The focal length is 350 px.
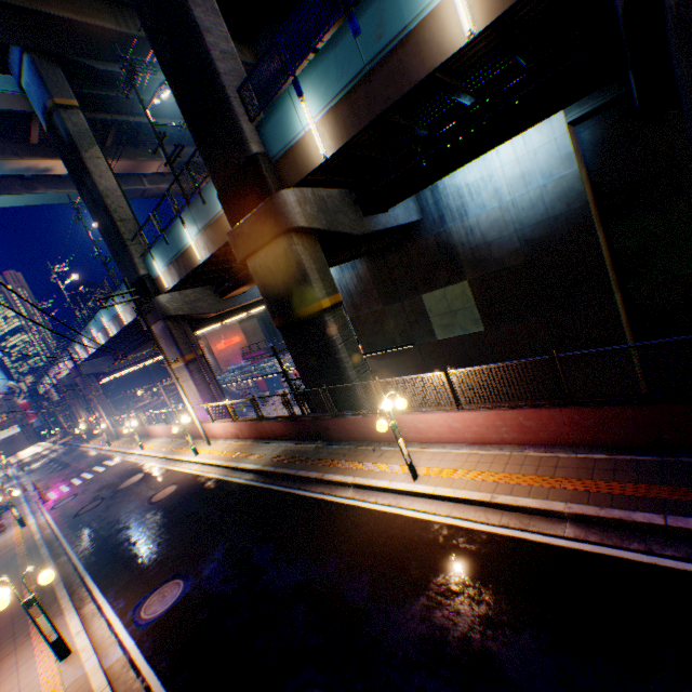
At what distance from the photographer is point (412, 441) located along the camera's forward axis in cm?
1073

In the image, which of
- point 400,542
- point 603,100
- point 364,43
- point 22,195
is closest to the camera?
point 400,542

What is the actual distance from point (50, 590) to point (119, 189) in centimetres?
2165

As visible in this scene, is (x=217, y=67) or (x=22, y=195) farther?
(x=22, y=195)

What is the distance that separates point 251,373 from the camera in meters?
36.6

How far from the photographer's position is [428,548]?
275 inches

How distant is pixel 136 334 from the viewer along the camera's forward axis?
37812 mm

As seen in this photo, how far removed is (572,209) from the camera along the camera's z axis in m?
15.1

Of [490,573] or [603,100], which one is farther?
[603,100]

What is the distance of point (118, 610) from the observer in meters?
9.11

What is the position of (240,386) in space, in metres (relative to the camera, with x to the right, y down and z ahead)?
(-17.14, 6.59, 56.25)

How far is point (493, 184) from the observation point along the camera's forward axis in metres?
16.6

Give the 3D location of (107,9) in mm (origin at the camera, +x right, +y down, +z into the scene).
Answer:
(-14040, -19834, 20375)

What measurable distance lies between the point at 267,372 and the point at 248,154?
4410cm

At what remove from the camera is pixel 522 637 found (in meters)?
4.88

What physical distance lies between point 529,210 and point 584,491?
1379 cm

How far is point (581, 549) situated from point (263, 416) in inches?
510

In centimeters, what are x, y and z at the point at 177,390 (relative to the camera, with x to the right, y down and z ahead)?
(-2758, 736, 5675)

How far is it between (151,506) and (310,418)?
8.23 m

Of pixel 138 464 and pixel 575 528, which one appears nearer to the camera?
pixel 575 528

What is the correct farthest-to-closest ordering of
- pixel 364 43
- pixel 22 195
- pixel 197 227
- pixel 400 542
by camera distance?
pixel 22 195, pixel 197 227, pixel 364 43, pixel 400 542

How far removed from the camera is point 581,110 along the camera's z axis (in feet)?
45.3

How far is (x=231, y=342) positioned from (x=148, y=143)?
106ft
